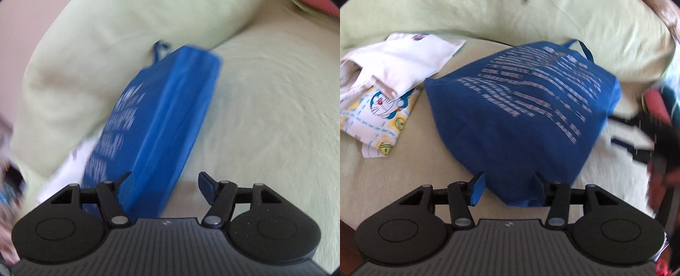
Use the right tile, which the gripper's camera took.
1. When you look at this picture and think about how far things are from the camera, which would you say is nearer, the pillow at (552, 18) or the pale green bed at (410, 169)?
the pale green bed
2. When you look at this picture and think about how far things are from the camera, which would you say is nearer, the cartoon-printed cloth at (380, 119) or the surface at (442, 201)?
the surface at (442, 201)
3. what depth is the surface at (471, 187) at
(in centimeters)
about 10 cm
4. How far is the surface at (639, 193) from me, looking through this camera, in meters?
about 0.22 m
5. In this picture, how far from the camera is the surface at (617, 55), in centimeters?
about 43 cm
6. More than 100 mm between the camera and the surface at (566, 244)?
no
